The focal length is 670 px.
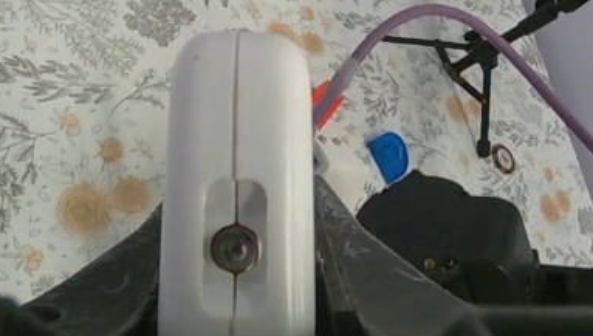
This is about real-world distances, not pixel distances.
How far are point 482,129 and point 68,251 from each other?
0.520 metres

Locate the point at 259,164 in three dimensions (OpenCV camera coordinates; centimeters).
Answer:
(-0.5, -0.1, 8.2)

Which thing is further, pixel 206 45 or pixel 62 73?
pixel 62 73

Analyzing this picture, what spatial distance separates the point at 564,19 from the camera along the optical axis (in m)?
1.013

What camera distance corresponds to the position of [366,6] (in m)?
0.788

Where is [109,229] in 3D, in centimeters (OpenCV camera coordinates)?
(-14.0, 4.6, 49.7)

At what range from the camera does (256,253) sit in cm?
7.9

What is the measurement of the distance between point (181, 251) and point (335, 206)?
4.6cm

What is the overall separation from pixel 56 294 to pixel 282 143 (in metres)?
0.034

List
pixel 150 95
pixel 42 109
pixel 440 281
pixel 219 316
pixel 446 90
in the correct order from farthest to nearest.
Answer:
pixel 446 90 > pixel 150 95 > pixel 42 109 > pixel 440 281 > pixel 219 316

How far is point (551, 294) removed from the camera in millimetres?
333

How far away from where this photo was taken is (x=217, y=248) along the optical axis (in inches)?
3.12

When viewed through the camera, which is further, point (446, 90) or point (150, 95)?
point (446, 90)

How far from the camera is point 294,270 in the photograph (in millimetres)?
80

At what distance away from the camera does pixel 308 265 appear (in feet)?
0.270

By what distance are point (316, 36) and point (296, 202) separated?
650 millimetres

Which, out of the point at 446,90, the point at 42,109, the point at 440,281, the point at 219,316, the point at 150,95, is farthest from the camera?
the point at 446,90

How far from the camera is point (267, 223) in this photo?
80mm

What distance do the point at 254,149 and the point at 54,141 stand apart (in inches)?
17.63

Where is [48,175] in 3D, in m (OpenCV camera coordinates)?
(-0.182, 0.005, 0.482)

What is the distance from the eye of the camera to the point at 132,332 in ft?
0.213
